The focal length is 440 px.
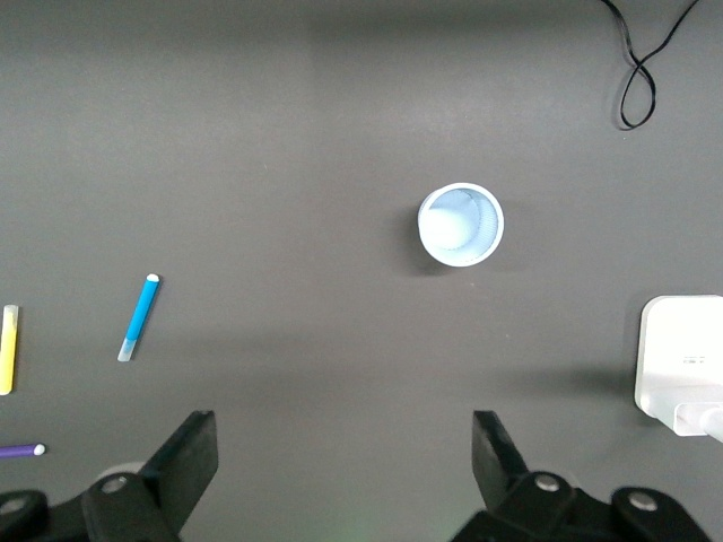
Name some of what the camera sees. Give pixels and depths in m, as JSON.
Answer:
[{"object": "blue cup", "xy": [460, 224], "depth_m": 0.546}, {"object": "blue marker", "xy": [139, 317], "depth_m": 0.589}]

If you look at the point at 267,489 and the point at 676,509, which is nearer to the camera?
the point at 676,509

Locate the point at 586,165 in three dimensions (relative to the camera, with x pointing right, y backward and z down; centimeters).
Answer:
(28.0, -54.7, -13.5)

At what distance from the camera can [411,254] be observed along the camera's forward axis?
573 mm

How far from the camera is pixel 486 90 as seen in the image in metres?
0.54

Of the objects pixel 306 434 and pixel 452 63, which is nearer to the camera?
pixel 452 63

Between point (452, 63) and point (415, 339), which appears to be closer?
point (452, 63)

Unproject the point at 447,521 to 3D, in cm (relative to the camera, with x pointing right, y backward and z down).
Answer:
(12.3, -63.9, 36.6)

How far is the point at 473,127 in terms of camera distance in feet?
1.78

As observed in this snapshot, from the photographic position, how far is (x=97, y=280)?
0.59 meters

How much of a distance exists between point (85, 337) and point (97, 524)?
2.012 feet

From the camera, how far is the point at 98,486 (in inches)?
4.17

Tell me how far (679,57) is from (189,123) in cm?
60.6

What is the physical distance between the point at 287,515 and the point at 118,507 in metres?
0.63

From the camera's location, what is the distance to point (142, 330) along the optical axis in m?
0.60

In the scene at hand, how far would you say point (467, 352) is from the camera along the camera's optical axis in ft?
1.95

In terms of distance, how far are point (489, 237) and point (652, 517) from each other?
416 mm

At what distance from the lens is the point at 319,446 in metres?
0.62
